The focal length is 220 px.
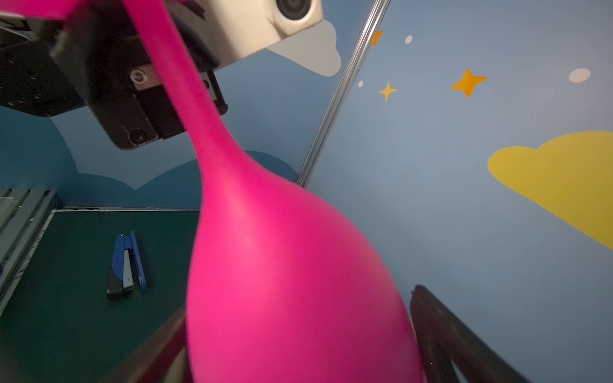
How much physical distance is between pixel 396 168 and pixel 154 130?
1.886 ft

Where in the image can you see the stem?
[180,88]

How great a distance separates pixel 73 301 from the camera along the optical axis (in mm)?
433

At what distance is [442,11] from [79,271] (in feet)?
3.210

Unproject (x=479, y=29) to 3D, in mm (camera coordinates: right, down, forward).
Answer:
(367, -321, 441)

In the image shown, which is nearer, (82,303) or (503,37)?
(503,37)

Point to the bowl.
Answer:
(288, 282)

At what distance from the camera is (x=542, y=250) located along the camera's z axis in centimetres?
37.7

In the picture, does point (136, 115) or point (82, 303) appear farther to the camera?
point (82, 303)

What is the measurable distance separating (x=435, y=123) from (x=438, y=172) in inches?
4.32

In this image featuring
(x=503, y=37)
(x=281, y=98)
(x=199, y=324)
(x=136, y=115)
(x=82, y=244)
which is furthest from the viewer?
(x=281, y=98)

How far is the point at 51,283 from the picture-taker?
439 mm

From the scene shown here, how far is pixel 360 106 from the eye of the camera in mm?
705

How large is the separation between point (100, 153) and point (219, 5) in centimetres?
66.8

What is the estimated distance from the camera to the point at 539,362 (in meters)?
0.385

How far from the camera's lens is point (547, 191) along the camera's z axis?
368mm

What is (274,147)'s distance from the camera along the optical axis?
31.24 inches

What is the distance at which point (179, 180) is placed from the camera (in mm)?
708

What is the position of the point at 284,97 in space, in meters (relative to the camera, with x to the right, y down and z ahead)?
(-0.072, -0.290, 0.698)
